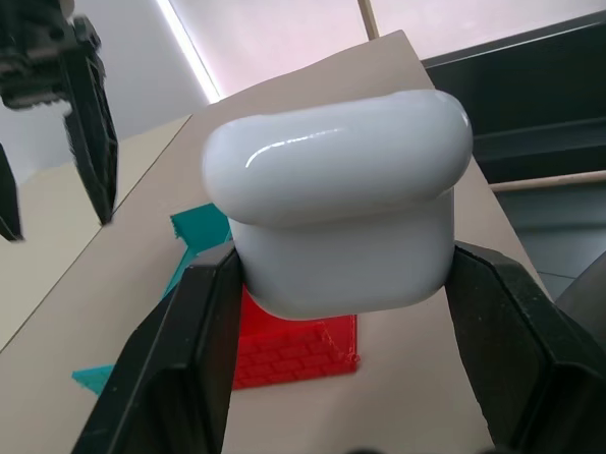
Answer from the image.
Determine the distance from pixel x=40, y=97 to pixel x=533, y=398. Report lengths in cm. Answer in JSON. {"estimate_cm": 20.8}
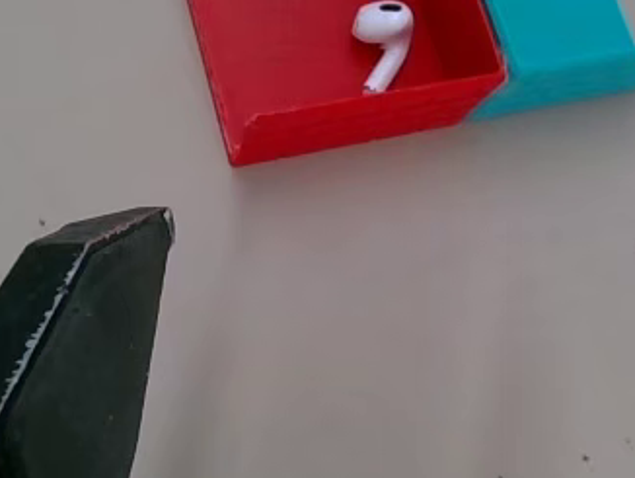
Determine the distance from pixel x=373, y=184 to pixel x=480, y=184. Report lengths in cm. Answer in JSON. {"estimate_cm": 3.4}
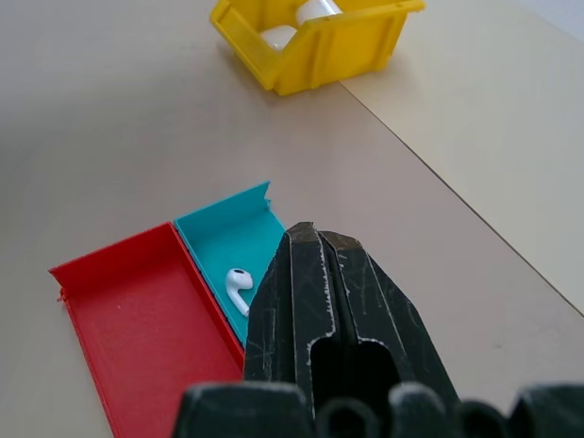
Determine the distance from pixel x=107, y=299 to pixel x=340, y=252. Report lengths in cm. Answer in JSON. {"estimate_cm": 19.6}
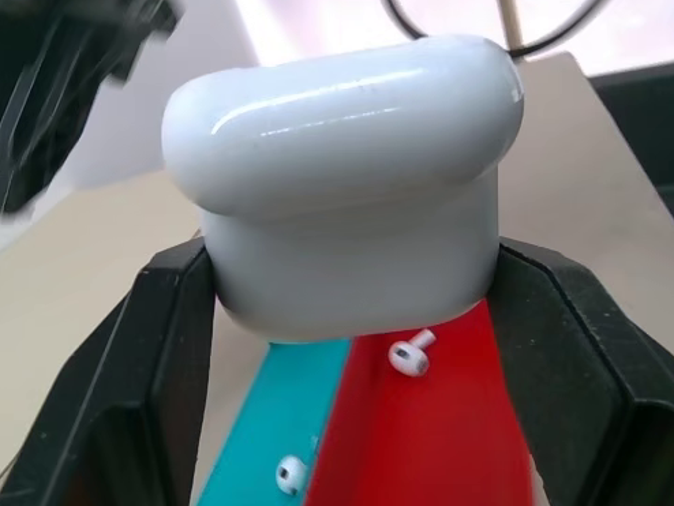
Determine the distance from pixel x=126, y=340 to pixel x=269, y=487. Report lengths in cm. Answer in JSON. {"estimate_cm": 19.2}
